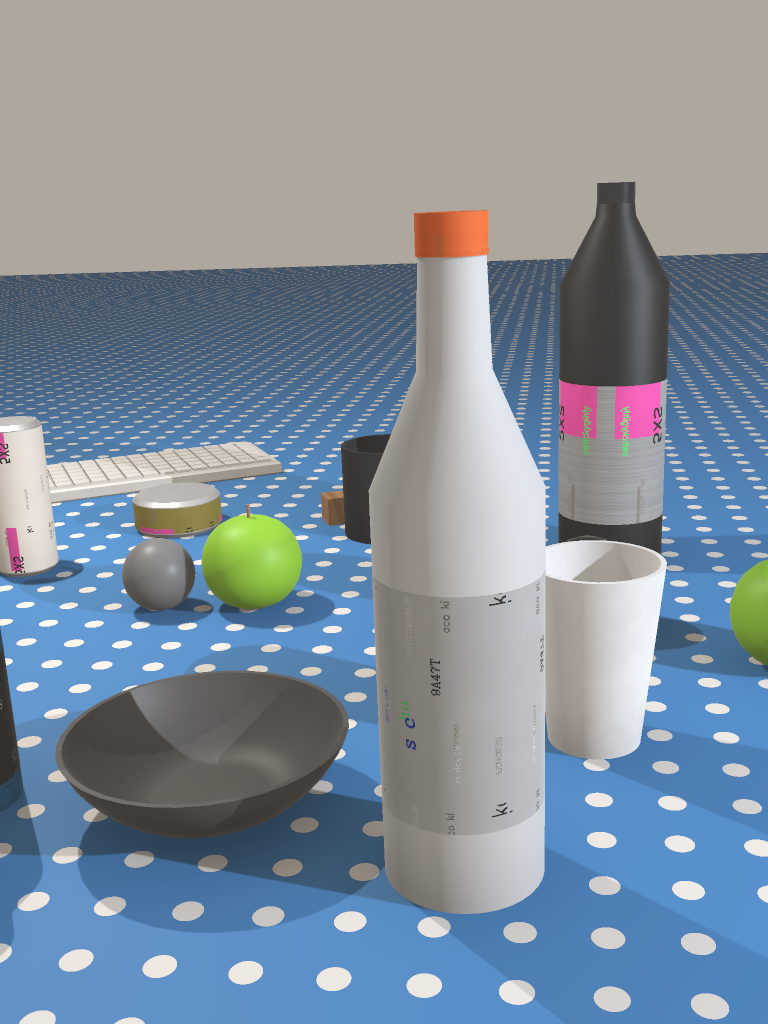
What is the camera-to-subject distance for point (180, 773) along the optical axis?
61.3cm

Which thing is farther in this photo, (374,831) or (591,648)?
(591,648)

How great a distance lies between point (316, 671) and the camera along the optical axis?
748mm

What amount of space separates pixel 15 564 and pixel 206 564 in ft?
0.707

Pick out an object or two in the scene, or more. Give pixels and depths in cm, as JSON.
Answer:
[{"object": "ball", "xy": [158, 574], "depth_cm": 84.0}]

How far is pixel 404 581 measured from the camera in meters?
0.456

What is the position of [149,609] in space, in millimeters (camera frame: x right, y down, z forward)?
(-186, 77, 874)

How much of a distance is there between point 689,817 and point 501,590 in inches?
7.64

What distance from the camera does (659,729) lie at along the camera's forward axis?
0.649m

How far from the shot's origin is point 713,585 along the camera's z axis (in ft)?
2.879

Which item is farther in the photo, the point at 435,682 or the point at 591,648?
the point at 591,648

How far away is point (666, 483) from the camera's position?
1.182 metres

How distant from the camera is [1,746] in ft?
1.915

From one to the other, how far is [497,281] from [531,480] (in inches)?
139.42

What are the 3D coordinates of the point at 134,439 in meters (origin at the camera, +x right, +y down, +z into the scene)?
(-0.342, -0.099, 1.510)

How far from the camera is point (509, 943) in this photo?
0.470 m

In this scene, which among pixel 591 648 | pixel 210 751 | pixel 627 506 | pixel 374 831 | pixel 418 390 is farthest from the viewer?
pixel 627 506

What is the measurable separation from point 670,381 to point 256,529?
3.698 feet
